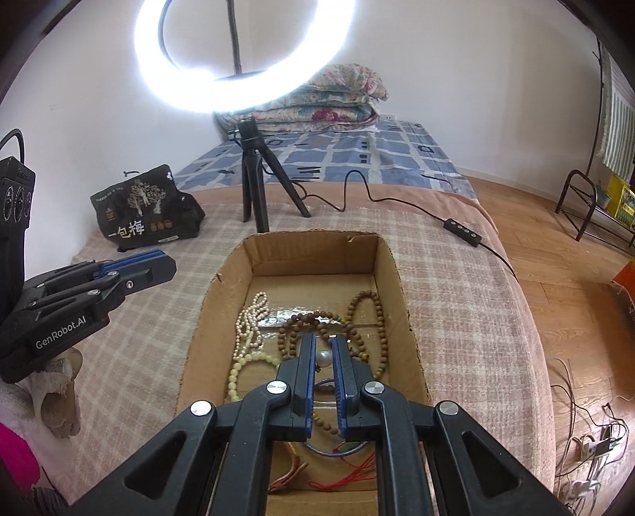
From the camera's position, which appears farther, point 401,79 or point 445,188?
point 401,79

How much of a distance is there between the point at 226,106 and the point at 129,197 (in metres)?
0.264

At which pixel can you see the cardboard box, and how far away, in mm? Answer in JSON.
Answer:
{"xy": [401, 302], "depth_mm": 200}

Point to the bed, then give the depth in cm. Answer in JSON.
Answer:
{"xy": [476, 318], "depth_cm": 24.0}

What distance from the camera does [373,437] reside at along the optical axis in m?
0.065

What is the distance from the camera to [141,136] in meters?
0.562

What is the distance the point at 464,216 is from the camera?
0.399 metres

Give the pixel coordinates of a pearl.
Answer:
[324, 358]

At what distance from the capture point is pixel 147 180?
0.312 meters

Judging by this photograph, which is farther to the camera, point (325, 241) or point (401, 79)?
point (401, 79)

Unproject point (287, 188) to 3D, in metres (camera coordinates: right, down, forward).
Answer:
(-0.050, -0.136, 0.362)

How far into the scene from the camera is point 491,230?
0.376 meters

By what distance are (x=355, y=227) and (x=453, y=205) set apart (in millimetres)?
227

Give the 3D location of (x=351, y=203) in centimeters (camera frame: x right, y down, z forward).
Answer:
(6.0, -13.4, 43.5)

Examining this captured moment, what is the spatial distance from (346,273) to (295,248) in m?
0.069

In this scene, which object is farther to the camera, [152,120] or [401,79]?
[401,79]

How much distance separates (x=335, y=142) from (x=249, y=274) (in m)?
0.722

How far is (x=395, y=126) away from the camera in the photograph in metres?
1.064

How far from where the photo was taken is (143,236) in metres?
0.380

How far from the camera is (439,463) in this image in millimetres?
50
